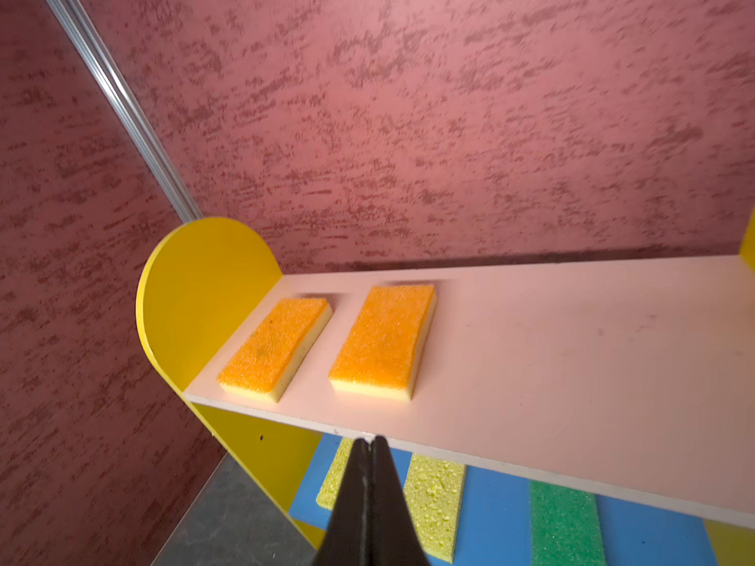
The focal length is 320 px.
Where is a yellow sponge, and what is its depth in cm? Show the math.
Position in the image: (261, 368)
Edges: (243, 395), (309, 298)
Apparent size = sqrt((309 - 243)^2 + (395 - 298)^2) = 117 px
Actual size ≈ 11.7 cm
Distance from the camera = focal length * actual size / apparent size = 320 * 11.7 / 117 = 32.0 cm
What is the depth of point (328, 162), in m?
0.526
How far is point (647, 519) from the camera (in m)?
0.350
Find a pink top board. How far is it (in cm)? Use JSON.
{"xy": [629, 380], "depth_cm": 21.2}
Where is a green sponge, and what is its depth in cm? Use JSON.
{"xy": [566, 533], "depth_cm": 34.6}
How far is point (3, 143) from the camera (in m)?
0.494
